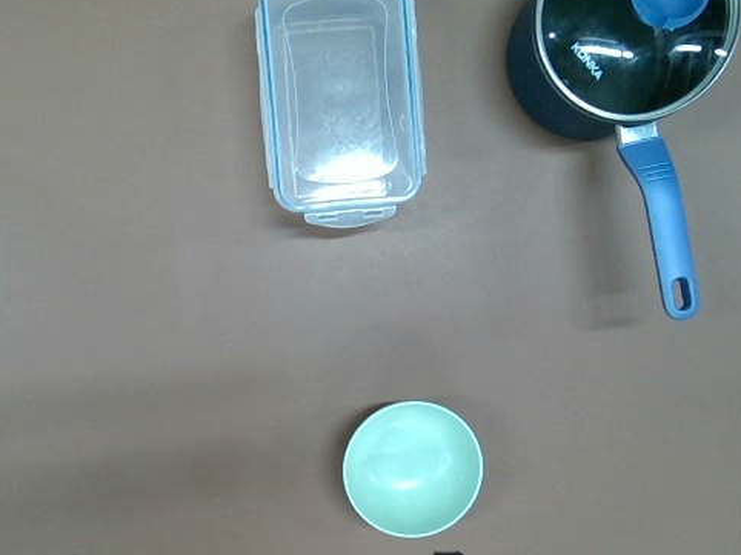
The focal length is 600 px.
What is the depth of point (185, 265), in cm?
60.2
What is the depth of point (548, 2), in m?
0.502
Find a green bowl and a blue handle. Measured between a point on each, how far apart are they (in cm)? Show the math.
Green bowl: pixel (414, 465), depth: about 61.9 cm
Blue handle: pixel (647, 160), depth: about 51.9 cm
Gap in the image plane: about 34.2 cm
Depth gap = 61.9 - 51.9 = 10.0 cm
Distance = sqrt(gap in the image plane^2 + depth gap^2) = sqrt(34.2^2 + 10.0^2) = 35.6 cm
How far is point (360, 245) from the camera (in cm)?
59.9
